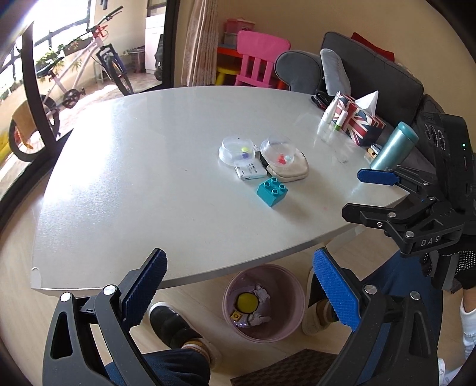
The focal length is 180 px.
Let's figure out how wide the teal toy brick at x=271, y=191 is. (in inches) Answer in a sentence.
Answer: The span of the teal toy brick at x=271, y=191 from edge to edge is 1.4 in.
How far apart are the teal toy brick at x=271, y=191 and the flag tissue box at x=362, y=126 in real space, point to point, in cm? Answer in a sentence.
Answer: The distance separating the teal toy brick at x=271, y=191 and the flag tissue box at x=362, y=126 is roughly 39.8 cm.
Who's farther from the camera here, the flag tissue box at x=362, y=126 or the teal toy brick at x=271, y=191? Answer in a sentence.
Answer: Out of the flag tissue box at x=362, y=126 and the teal toy brick at x=271, y=191, the one further from the camera is the flag tissue box.
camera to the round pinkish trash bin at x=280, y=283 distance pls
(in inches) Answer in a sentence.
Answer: The range from the camera to the round pinkish trash bin at x=280, y=283 is 19.9 in.
